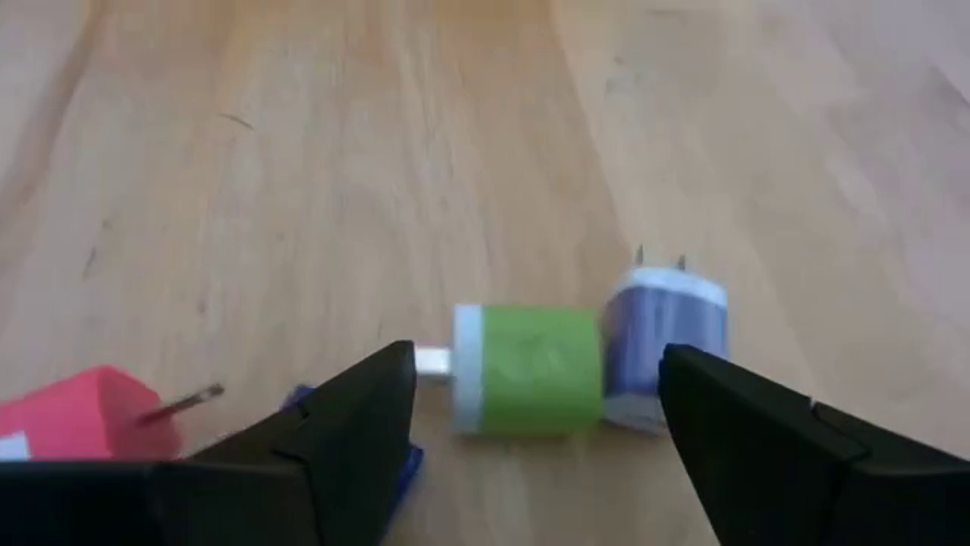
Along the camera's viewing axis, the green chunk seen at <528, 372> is 4 inches out.
